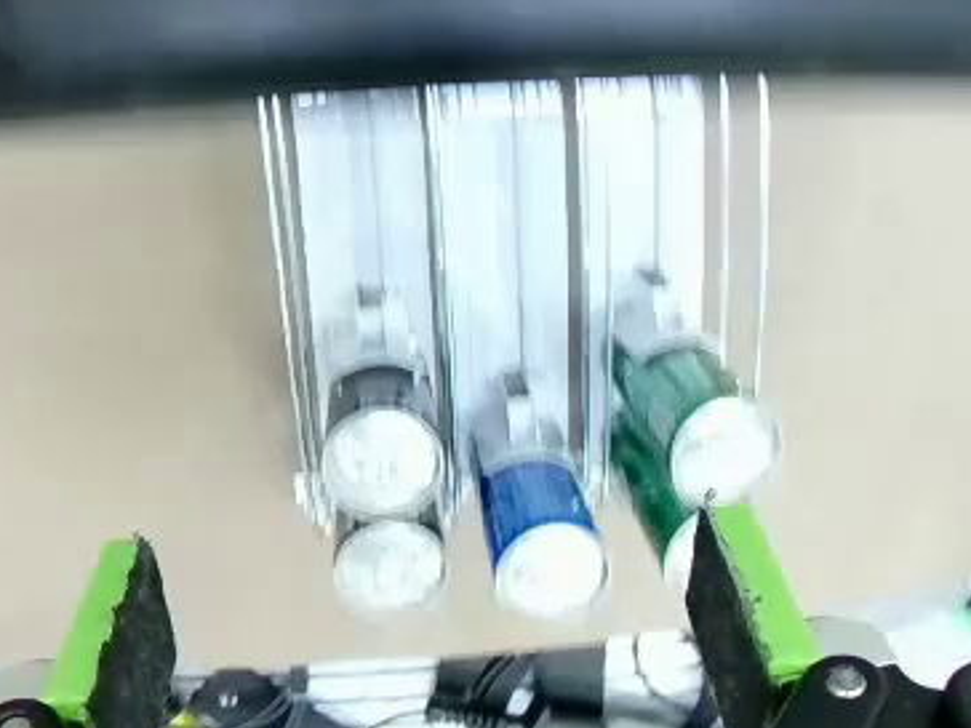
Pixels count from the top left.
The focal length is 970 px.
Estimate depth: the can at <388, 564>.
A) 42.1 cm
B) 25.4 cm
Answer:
A)
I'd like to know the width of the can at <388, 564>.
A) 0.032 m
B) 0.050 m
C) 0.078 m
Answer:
B)
